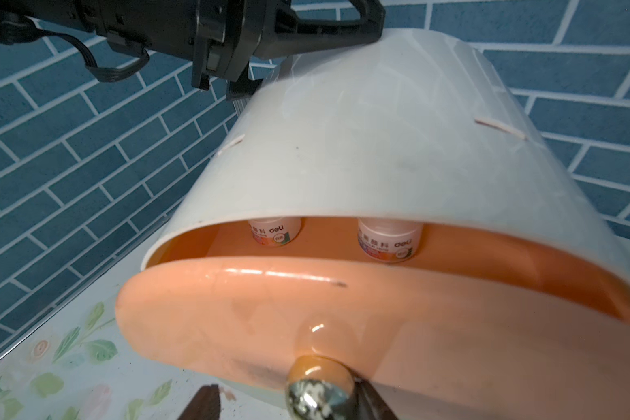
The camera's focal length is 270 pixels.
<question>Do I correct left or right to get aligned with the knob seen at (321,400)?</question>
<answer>right</answer>
